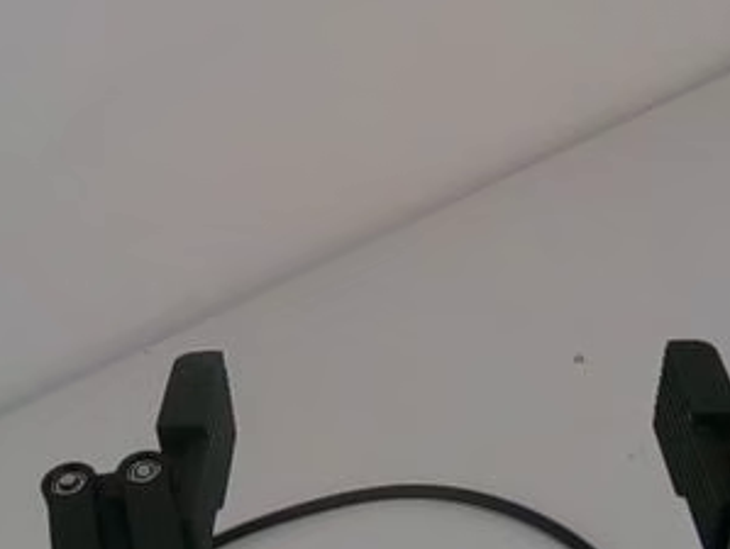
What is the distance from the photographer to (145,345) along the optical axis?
1.739 feet

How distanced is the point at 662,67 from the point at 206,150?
0.29m

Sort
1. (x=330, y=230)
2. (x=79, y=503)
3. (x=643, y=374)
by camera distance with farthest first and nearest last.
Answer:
(x=330, y=230) > (x=643, y=374) > (x=79, y=503)

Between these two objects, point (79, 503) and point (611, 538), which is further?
point (611, 538)

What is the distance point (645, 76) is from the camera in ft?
1.95

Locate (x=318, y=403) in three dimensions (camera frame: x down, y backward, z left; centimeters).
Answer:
(5.8, -43.1, 2.0)

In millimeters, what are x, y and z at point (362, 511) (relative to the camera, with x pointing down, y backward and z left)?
(91, -367, 1)

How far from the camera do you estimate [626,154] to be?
544 millimetres

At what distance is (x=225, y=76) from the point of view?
492 millimetres

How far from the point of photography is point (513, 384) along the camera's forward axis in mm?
405

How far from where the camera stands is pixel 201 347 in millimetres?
501

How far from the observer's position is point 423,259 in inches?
20.09

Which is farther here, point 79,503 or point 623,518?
point 623,518

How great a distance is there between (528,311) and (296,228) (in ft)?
0.52

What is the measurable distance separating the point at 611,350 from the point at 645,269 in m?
0.06

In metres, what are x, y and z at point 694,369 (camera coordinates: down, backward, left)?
(0.016, -0.160, -0.056)

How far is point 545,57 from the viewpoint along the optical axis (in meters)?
0.56

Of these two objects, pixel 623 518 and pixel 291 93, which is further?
pixel 291 93

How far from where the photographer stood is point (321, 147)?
1.740 ft

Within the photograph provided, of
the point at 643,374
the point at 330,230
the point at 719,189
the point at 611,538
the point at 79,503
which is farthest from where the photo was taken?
the point at 330,230

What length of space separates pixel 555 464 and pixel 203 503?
0.768ft

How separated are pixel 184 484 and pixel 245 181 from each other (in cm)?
38.6

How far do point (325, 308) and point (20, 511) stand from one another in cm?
17.3
